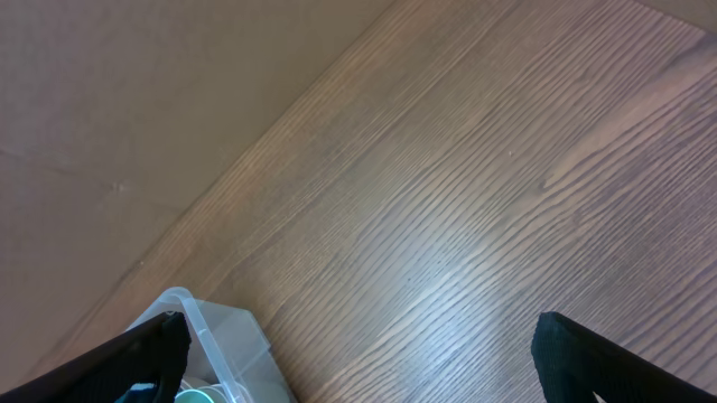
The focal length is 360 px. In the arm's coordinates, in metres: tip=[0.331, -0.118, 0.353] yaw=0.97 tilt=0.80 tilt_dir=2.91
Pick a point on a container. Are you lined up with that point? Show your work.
Container: at (230, 362)
Going straight down, the gripper lands at: (466, 321)
Error right in the picture ≈ -0.235 m
Error up in the picture ≈ -0.045 m
Picture right, in the arm's axes = (cos(yaw), sin(yaw)) = (cos(0.97), sin(0.97)) = (0.565, 0.825)
Picture up, in the arm's axes = (-sin(yaw), cos(yaw)) = (-0.825, 0.565)
Move = error right × picture right + error up × picture up = -0.235 × (0.565, 0.825) + (-0.045) × (-0.825, 0.565) = (-0.096, -0.219) m
Goal = tip + move = (0.331, -0.118) + (-0.096, -0.219) = (0.235, -0.337) m
Length of the move = √((-0.096)² + (-0.219)²) = 0.239 m
Lined up (within 0.02 m)? 0.239 ≥ 0.02, so no
